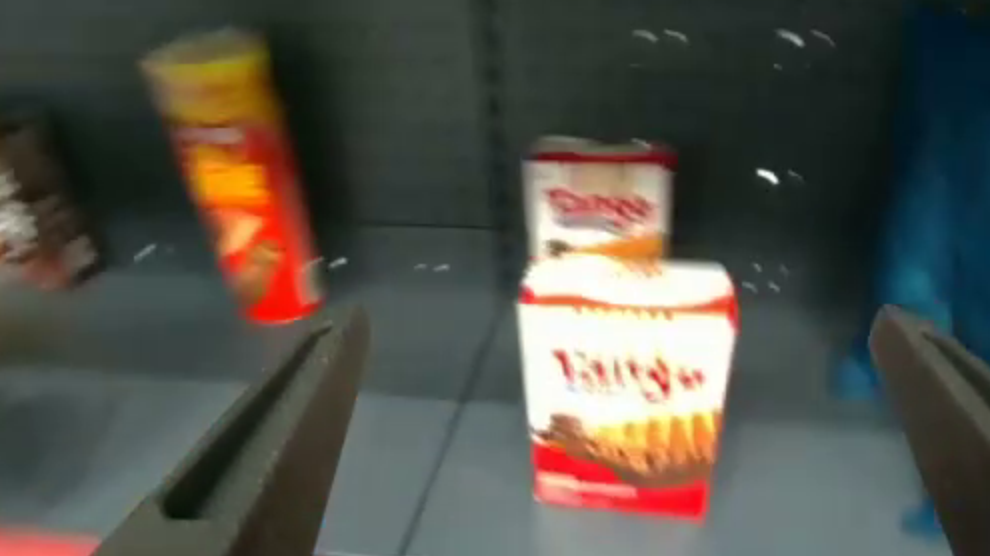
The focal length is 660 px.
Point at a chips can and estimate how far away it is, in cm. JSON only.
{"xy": [211, 71], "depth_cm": 43.5}
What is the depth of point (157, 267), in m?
0.612
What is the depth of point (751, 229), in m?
0.553
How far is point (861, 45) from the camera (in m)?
0.463
